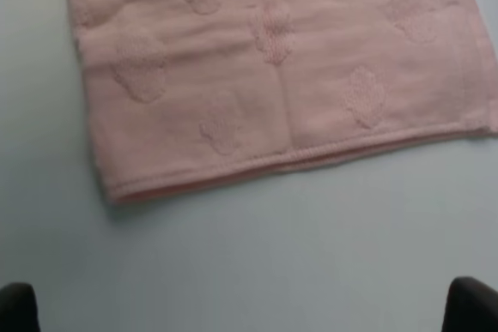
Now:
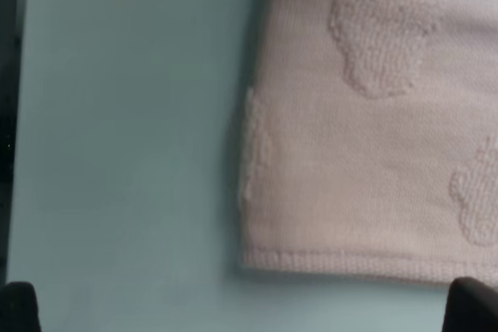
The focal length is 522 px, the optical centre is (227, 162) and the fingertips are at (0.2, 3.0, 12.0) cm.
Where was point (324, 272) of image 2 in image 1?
[147, 189]
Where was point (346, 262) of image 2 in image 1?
[157, 181]
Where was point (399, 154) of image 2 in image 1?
[170, 125]
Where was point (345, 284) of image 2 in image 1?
[172, 204]
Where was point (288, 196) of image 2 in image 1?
[117, 158]
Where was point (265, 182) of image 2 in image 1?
[104, 155]
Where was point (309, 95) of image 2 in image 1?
[115, 110]
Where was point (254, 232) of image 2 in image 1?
[106, 181]
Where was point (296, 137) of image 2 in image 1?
[114, 130]
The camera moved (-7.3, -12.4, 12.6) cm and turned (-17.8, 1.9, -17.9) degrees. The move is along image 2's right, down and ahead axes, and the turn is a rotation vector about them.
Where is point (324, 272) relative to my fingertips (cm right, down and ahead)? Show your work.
Same point in image 1: (147, 189)
Lens distortion: small
Without the rotation = (147, 189) rotated by (17.8, -1.9, 17.9) degrees = (147, -4)
Parallax in y = -4 − 272 = -276 px
Pixels from centre = -4 − 162 = -166 px
Depth = (focal length × move down − pixels from centre × move ahead) / parallax = (522 × (-12.4) − (-166) × 12.6) / (-276) = (-6472.8 − (-2091.6)) / (-276) = -4381.2 / (-276) = 15.9 cm
Right of the camera = (x − centre x) × depth / focal length = (324 − 227) × 15.9 / 522 = 3.0 cm
Down from the camera = (y − centre y) × depth / focal length = (272 − 162) × 15.9 / 522 = 3.4 cm
Offset = (right, down, depth) − fingertips = (3.0, 3.4, 15.9) − (0.2, 3.0, 12.0) = (2.8, 0.4, 3.9) cm
Between the fingers? no
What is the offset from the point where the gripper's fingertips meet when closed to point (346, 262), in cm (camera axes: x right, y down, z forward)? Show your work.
Same point in image 1: (157, 181)
Lens distortion: small
Without the rotation = (157, 181) rotated by (17.8, -1.9, 17.9) degrees = (159, -9)
Parallax in y = -9 − 262 = -271 px
Pixels from centre = -9 − 162 = -171 px
Depth = (focal length × move down − pixels from centre × move ahead) / parallax = (522 × (-12.4) − (-171) × 12.6) / (-271) = (-6472.8 − (-2154.6)) / (-271) = -4318.2 / (-271) = 15.9 cm
Right of the camera = (x − centre x) × depth / focal length = (346 − 227) × 15.9 / 522 = 3.6 cm
Down from the camera = (y − centre y) × depth / focal length = (262 − 162) × 15.9 / 522 = 3.0 cm
Offset = (right, down, depth) − fingertips = (3.6, 3.0, 15.9) − (0.2, 3.0, 12.0) = (3.4, 0.0, 3.9) cm
Between the fingers? no
